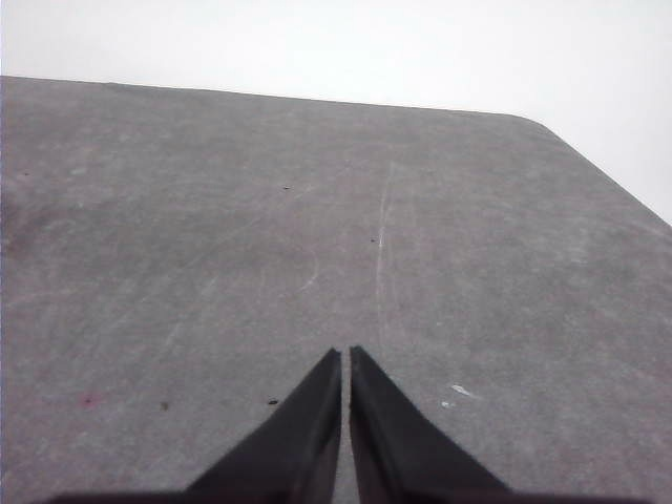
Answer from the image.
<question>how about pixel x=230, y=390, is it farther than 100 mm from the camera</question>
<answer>Yep.</answer>
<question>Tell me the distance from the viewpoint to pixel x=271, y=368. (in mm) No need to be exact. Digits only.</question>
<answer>264</answer>
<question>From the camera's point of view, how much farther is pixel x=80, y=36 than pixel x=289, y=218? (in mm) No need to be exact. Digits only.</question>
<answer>221</answer>
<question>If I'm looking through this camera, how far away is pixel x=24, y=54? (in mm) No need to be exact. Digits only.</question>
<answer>626</answer>
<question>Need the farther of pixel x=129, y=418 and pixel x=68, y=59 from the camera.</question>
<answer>pixel x=68, y=59</answer>
